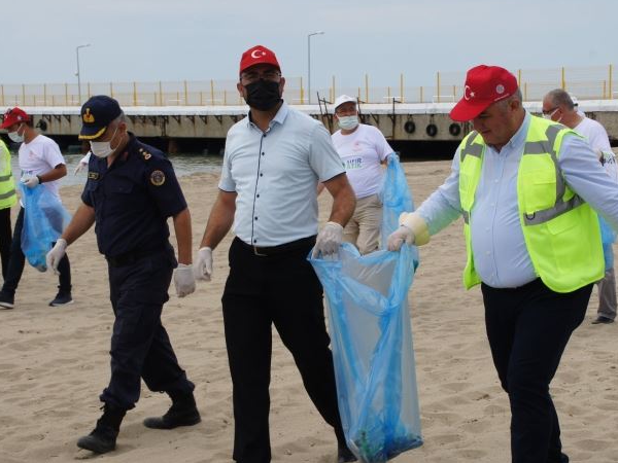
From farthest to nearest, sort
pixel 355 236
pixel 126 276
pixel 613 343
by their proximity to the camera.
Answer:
pixel 355 236 > pixel 613 343 > pixel 126 276

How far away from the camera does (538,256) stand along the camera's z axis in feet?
12.0

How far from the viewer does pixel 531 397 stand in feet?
12.0

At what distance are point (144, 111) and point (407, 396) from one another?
49.7 m

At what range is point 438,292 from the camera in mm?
8953

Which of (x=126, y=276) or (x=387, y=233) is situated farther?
(x=387, y=233)

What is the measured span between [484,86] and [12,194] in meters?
6.67

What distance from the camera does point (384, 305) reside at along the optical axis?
4.19m

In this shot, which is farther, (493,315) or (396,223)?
(396,223)

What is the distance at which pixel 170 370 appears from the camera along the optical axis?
17.5ft

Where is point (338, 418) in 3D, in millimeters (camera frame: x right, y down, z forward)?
(131, 832, 4558)

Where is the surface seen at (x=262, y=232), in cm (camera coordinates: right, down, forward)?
(-20, 0, 436)

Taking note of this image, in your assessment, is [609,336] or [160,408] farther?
[609,336]

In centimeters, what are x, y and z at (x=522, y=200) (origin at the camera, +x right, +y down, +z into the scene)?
(77, -11, 371)

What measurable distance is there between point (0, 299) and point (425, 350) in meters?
3.95

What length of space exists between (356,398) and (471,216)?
2.93 feet

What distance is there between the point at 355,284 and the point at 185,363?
2728 millimetres

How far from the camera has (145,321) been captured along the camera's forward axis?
493cm

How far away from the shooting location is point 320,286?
4.43m

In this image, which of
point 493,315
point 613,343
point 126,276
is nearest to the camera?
point 493,315

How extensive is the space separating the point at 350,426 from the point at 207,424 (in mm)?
1386

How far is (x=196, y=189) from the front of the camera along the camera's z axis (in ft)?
67.2

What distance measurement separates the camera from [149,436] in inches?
207
